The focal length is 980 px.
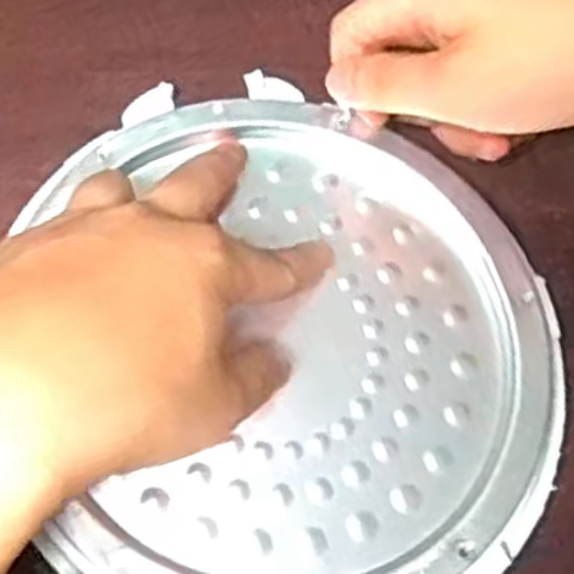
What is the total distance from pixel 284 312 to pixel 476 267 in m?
0.070

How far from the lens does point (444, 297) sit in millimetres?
357

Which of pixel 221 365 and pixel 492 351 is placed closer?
pixel 221 365

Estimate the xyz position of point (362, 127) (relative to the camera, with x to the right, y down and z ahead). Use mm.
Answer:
(27, -59, 374)

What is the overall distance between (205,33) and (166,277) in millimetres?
186

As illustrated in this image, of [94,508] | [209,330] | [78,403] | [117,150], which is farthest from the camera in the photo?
[117,150]

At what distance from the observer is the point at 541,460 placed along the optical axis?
34.8cm

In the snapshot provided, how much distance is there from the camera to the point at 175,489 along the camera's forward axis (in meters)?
0.315

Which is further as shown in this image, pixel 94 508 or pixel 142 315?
pixel 94 508

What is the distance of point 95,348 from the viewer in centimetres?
22.7

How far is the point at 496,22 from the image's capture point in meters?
0.318

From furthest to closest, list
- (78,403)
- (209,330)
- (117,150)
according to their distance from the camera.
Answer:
(117,150) → (209,330) → (78,403)

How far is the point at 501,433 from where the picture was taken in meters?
0.342

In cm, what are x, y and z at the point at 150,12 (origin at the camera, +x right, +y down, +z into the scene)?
(-5.7, -11.4, 40.5)

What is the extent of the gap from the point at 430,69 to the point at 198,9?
0.418 ft

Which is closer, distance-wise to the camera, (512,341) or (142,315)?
(142,315)

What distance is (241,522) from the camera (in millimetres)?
316

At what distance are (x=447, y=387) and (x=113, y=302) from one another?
5.76 inches

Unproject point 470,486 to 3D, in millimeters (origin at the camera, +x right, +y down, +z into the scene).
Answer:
(59, 65, 333)

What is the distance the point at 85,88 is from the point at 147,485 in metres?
0.162

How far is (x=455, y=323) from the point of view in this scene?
354mm

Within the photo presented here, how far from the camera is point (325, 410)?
0.335 meters

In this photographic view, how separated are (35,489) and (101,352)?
0.116ft
